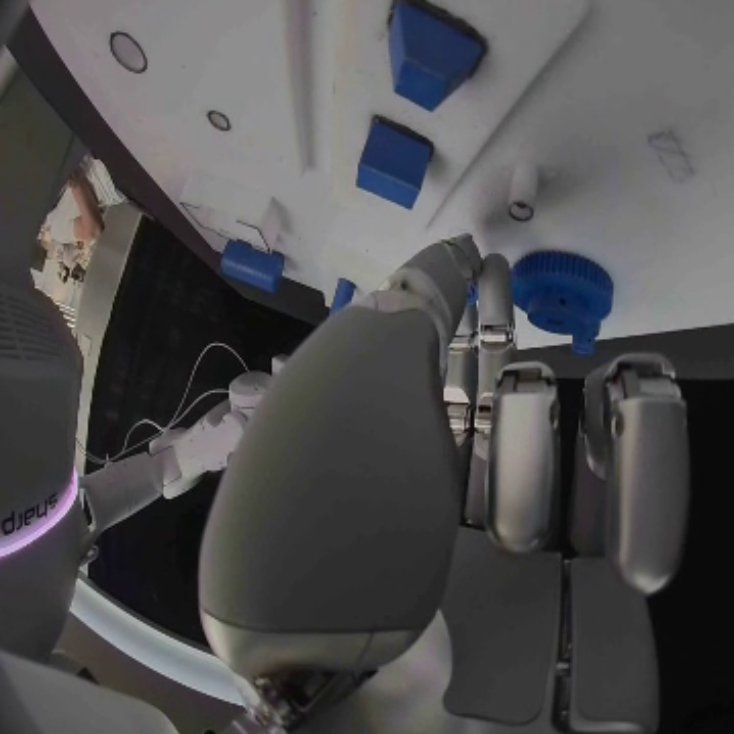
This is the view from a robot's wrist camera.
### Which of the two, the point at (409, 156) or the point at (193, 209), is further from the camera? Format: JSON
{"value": "point at (193, 209)"}

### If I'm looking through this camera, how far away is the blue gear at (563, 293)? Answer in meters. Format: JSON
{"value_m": 0.107}

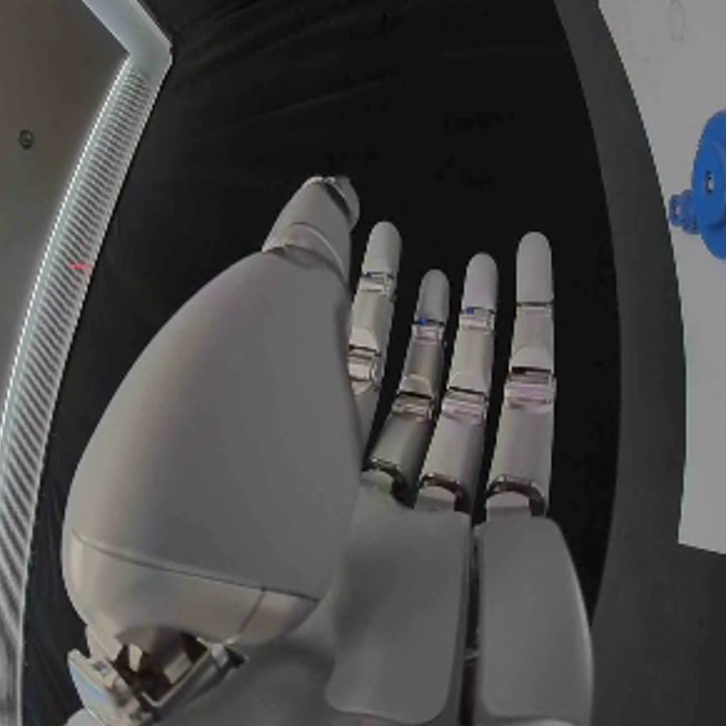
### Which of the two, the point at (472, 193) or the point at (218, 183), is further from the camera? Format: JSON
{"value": "point at (218, 183)"}

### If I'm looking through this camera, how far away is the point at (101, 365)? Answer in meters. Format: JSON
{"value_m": 0.921}

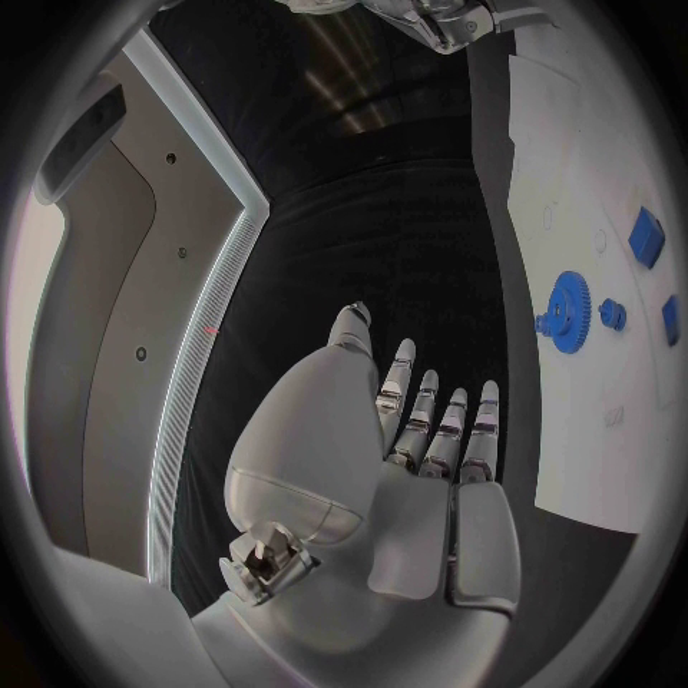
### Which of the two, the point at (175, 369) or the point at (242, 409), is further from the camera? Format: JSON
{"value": "point at (175, 369)"}

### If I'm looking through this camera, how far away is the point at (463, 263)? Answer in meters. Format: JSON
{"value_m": 0.595}

